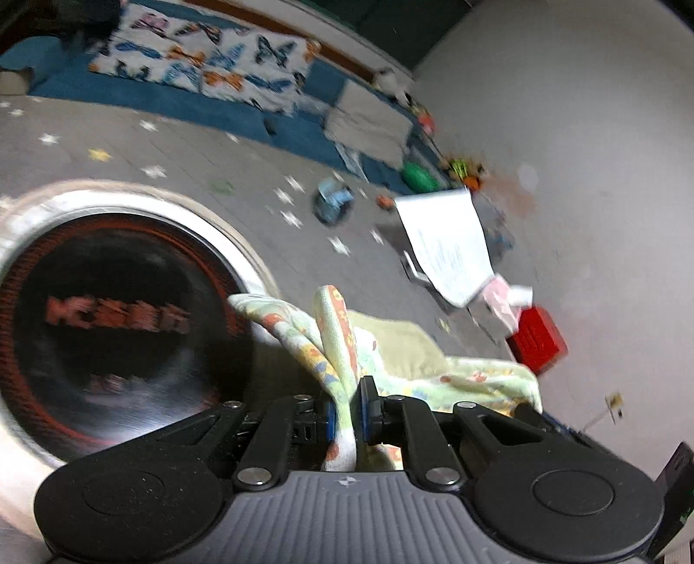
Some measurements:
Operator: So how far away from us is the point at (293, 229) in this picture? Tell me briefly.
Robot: Roughly 37.8cm.
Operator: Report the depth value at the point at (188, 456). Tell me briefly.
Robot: About 6.1cm.
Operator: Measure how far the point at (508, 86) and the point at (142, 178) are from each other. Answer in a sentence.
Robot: They're about 245.8cm apart.
